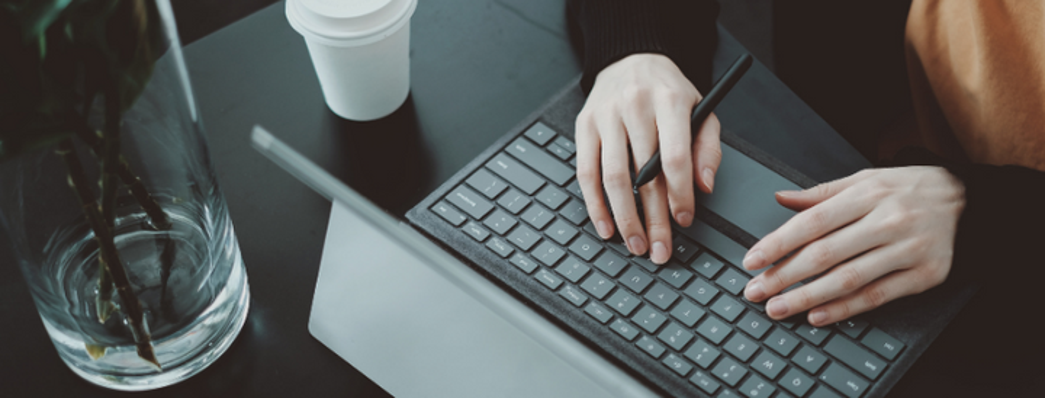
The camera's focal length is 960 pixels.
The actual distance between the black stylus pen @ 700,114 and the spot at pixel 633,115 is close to 0.05 meters.
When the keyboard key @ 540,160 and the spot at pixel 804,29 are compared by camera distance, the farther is the spot at pixel 804,29.
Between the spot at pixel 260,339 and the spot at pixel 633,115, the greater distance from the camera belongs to the spot at pixel 633,115.
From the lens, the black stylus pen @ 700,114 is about 0.65 meters away.
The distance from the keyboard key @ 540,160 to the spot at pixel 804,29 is 0.34 meters.
